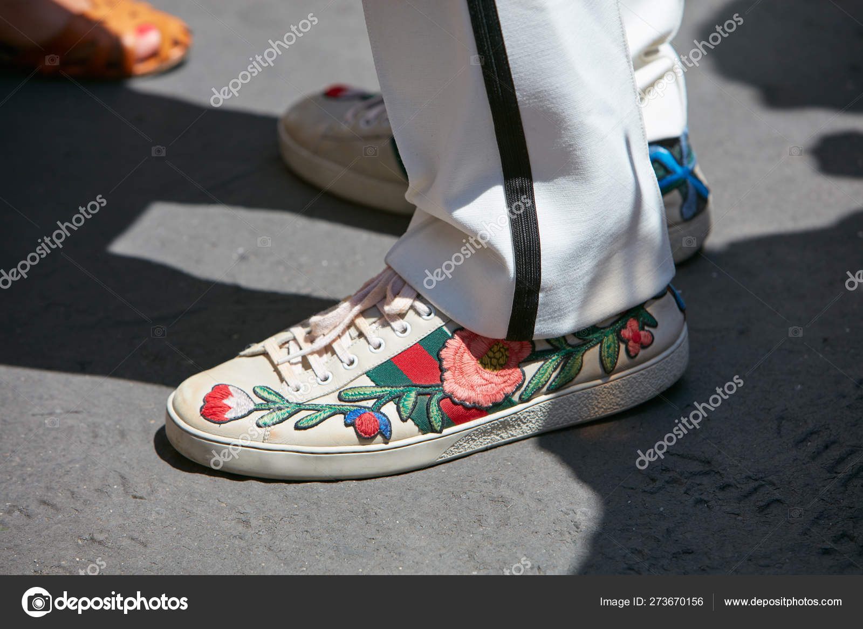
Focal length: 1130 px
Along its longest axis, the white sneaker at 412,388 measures 279 mm.
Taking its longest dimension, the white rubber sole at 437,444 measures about 271 mm.
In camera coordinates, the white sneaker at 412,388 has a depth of 594 mm.
